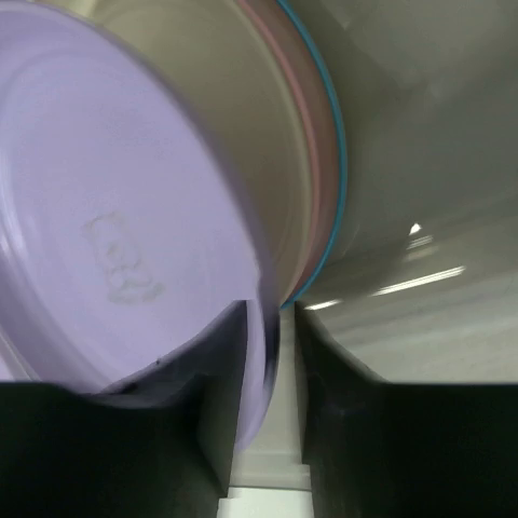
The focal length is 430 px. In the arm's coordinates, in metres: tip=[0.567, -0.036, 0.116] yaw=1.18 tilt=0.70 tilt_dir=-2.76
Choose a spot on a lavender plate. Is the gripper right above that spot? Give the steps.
Lavender plate: at (107, 234)
Spot straight below the gripper: (362, 236)
Error right in the picture ≈ -0.071 m
Error up in the picture ≈ 0.018 m
Picture right, in the arm's axes = (cos(yaw), sin(yaw)) = (cos(1.18), sin(1.18)) = (0.381, 0.925)
Picture up, in the arm's axes = (-sin(yaw), cos(yaw)) = (-0.925, 0.381)
Move = error right · picture right + error up · picture up = -0.071 · (0.381, 0.925) + 0.018 · (-0.925, 0.381) = (-0.044, -0.059) m
Goal = tip + move = (0.567, -0.036) + (-0.044, -0.059) = (0.523, -0.095) m
Distance to move = √((-0.044)² + (-0.059)²) = 0.074 m
Lined up (within 0.02 m)? 0.074 ≥ 0.02, so no
